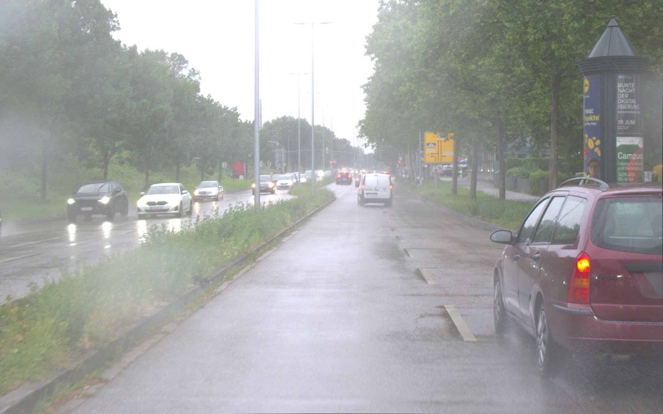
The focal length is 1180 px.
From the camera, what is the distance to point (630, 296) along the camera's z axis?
301 inches

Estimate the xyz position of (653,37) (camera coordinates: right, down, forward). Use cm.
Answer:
(968, -490, 3529)

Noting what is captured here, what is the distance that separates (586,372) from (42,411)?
3.51 metres

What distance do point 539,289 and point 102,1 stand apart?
57904 millimetres

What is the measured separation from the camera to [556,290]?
25.9ft

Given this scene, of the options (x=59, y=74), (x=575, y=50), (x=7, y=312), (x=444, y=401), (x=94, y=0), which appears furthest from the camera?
(x=94, y=0)

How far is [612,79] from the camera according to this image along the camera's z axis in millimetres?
28901

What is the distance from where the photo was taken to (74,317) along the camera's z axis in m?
8.86

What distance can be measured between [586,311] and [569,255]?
88cm

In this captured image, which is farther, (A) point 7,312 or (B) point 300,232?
(B) point 300,232

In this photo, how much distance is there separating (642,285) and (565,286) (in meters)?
0.51

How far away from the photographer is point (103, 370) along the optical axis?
891 cm

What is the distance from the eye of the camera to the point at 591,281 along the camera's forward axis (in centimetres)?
770

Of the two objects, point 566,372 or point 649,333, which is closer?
point 649,333

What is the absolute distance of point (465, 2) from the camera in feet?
116

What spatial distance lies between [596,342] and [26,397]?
11.9 ft

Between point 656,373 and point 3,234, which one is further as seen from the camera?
point 3,234

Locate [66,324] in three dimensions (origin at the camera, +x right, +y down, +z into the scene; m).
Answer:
(-1.92, 0.88, 8.68)

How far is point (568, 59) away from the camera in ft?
119

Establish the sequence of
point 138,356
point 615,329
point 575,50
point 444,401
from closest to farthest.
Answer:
point 615,329, point 444,401, point 138,356, point 575,50

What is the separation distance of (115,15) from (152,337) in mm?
53753

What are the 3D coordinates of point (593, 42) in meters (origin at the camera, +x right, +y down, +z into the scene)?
(7.59, -4.57, 34.06)

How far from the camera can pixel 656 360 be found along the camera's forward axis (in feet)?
24.9
